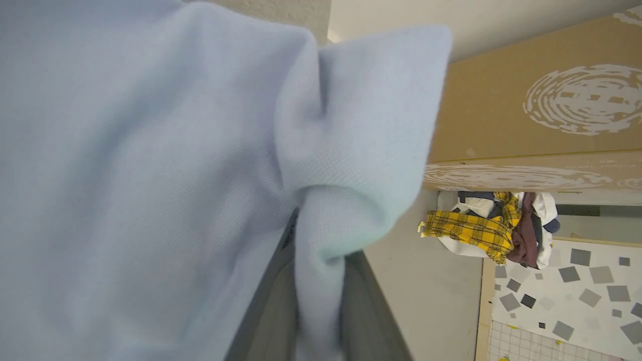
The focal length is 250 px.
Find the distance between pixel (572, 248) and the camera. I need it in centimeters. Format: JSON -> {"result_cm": 134.8}
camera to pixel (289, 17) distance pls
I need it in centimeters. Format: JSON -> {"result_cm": 19.9}
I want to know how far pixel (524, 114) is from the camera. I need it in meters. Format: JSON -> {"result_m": 0.439}
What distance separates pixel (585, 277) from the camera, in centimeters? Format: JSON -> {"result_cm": 128.0}
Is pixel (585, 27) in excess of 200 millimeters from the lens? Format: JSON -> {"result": true}
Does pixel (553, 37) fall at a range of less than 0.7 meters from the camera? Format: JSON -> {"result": true}
